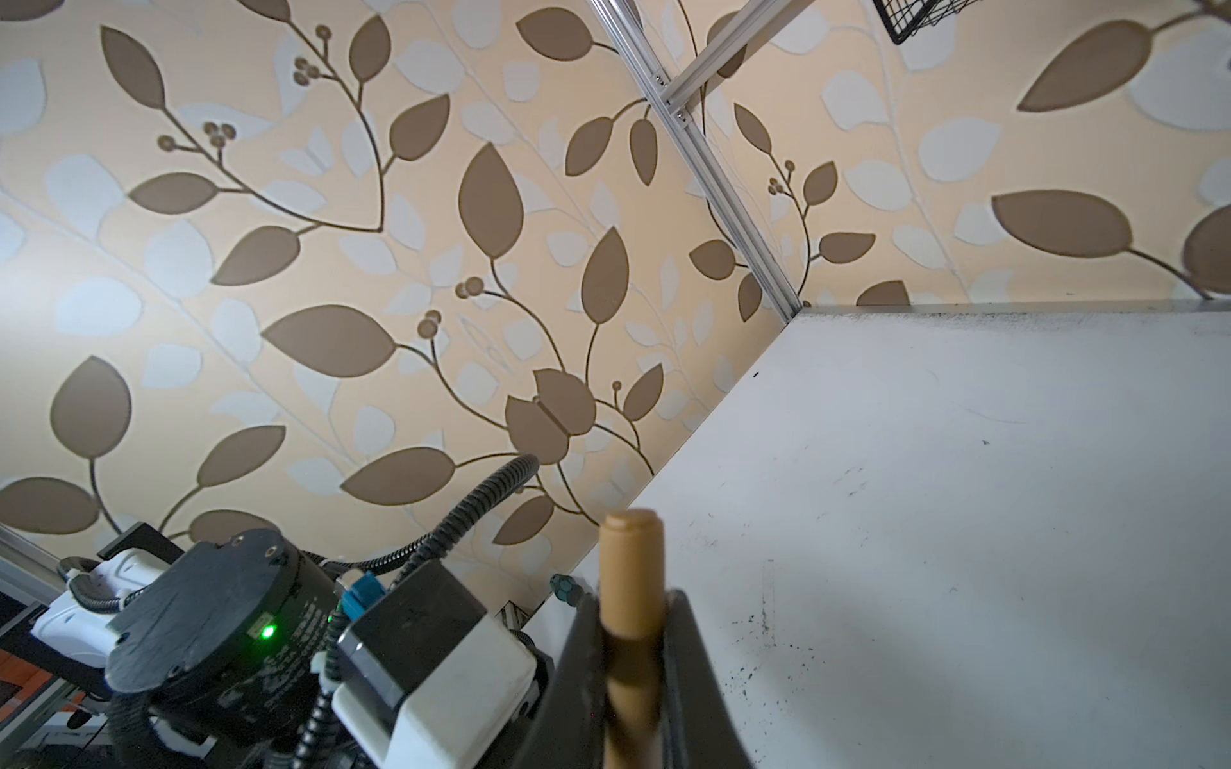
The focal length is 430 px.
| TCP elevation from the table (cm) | 32 |
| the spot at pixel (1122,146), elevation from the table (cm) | 14 |
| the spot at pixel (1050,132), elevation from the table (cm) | 17 |
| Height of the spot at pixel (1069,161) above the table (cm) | 14 |
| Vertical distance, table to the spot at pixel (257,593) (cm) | 36 |
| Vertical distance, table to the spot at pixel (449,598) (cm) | 33 |
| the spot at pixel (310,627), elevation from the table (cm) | 34 |
